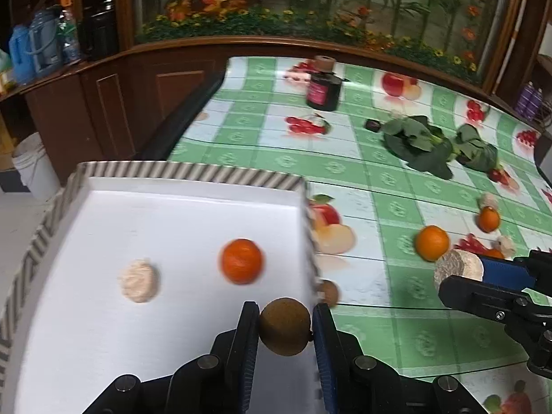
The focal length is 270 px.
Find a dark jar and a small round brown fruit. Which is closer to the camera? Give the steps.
Dark jar: pixel (322, 89), depth: about 39.1 cm
Small round brown fruit: pixel (285, 331), depth: about 10.9 cm
Compare the depths: 10.9 < 39.1
Answer: small round brown fruit
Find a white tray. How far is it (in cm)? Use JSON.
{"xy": [199, 173], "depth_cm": 23.3}
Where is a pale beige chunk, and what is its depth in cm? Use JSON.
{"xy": [139, 280], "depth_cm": 17.4}
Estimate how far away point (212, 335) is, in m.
0.177
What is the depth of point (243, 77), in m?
0.473
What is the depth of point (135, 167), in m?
0.221
